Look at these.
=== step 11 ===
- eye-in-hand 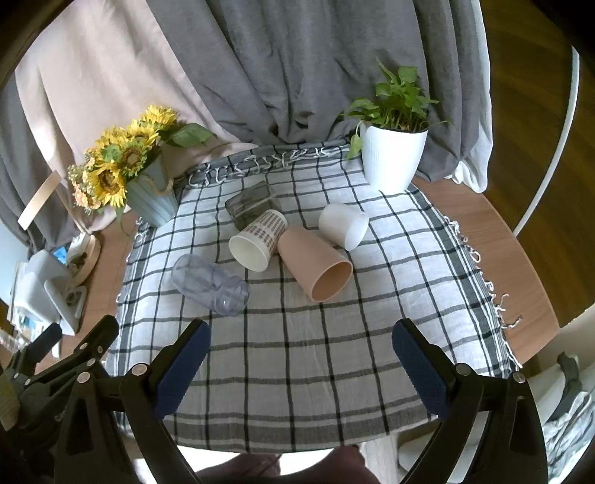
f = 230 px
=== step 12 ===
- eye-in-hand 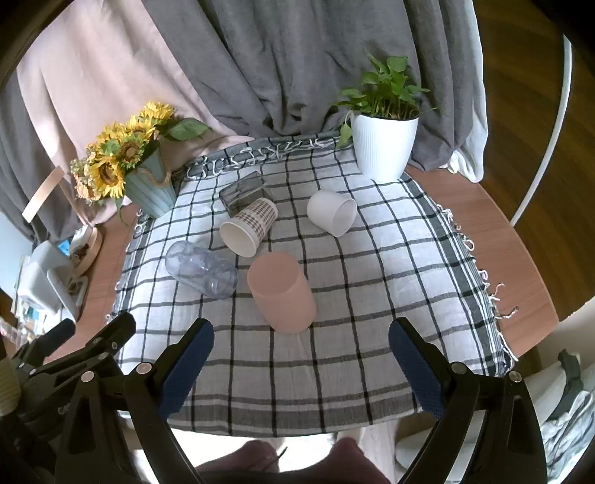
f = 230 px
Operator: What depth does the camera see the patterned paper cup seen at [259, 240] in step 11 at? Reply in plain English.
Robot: 33.8 centimetres or so.
